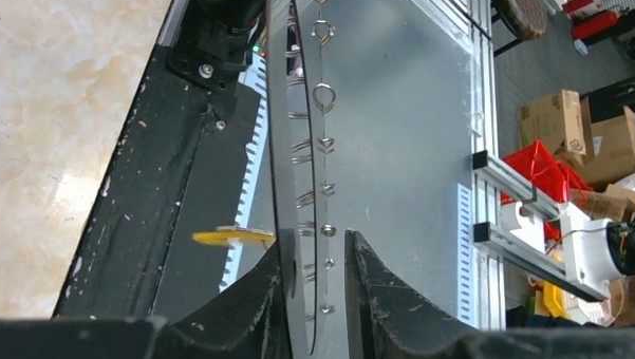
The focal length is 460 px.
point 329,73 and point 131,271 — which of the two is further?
point 329,73

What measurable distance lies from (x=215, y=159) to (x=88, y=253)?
135 millimetres

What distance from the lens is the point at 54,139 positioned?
338 millimetres

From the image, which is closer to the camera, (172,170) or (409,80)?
(172,170)

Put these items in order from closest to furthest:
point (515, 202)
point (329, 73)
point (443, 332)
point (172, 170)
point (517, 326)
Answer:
point (443, 332) → point (172, 170) → point (329, 73) → point (515, 202) → point (517, 326)

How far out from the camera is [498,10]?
148.1cm

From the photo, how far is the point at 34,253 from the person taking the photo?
311mm

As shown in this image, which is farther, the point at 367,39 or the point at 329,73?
the point at 367,39

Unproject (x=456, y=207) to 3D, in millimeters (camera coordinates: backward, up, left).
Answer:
(-675, -41, -207)

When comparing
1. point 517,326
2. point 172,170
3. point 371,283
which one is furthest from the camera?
point 517,326

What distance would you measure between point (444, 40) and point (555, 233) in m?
0.422

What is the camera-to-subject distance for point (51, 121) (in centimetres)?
34.0

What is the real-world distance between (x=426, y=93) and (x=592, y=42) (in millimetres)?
4243

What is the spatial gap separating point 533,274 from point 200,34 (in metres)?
0.668

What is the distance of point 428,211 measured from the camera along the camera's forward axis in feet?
2.051

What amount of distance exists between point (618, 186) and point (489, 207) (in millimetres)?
2214

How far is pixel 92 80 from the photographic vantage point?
368 millimetres

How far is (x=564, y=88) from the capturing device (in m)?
3.548

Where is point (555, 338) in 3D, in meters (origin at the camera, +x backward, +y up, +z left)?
(-0.033, -0.012, -0.018)

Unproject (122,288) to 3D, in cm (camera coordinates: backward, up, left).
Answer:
(-34.2, -8.2, 14.7)

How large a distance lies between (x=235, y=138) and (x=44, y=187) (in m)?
0.169

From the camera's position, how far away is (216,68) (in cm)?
44.0

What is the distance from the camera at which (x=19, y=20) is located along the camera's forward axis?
1.123 ft
